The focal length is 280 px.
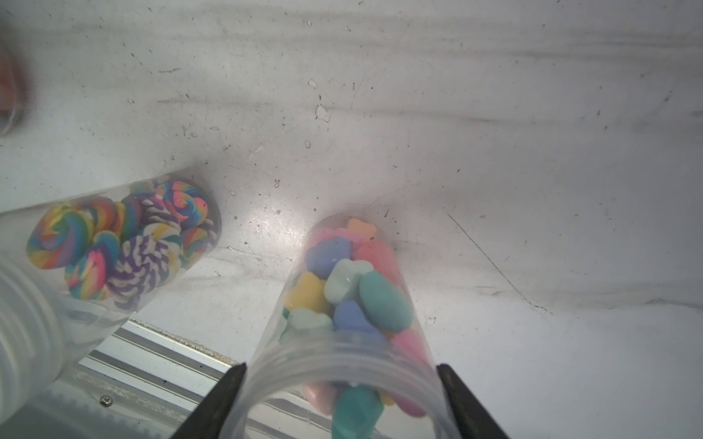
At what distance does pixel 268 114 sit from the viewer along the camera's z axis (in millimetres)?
159

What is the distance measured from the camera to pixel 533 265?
0.595 ft

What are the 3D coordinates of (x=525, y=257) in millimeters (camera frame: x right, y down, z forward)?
(111, 23, 180)

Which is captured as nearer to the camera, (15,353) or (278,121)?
(15,353)

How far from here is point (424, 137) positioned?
16.2 centimetres

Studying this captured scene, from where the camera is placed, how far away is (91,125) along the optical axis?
162mm

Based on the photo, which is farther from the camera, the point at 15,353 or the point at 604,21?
the point at 604,21

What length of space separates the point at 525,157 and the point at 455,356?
13.4 cm

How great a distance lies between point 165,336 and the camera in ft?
0.666

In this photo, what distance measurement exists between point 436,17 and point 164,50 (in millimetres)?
149

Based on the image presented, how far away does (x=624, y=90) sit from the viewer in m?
0.154

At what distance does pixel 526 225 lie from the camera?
6.88 inches

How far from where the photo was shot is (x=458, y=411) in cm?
7.8

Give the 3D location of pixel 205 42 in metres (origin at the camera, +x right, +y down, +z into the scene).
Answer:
(-0.081, -0.091, 0.149)

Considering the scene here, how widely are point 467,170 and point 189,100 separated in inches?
6.60

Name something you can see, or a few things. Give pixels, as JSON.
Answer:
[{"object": "candies", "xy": [357, 292]}]

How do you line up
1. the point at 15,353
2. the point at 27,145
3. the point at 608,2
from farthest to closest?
the point at 27,145 > the point at 608,2 > the point at 15,353

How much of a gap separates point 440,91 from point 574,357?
19.5 cm
